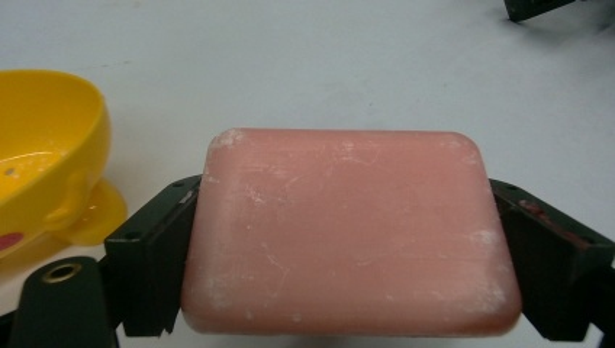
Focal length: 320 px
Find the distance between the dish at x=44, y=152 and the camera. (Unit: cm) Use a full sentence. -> The dish at x=44, y=152 is at a depth of 14.3 cm.
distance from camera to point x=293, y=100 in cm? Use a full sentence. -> The photo places point x=293, y=100 at a depth of 19.6 cm.
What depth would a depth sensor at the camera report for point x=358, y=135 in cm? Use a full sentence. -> The camera depth at point x=358, y=135 is 8.4 cm.
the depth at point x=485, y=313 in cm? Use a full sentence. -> Point x=485, y=313 is at a depth of 6.4 cm.
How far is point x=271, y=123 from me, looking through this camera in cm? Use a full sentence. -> Relative to the camera, point x=271, y=123 sits at a depth of 18.6 cm.
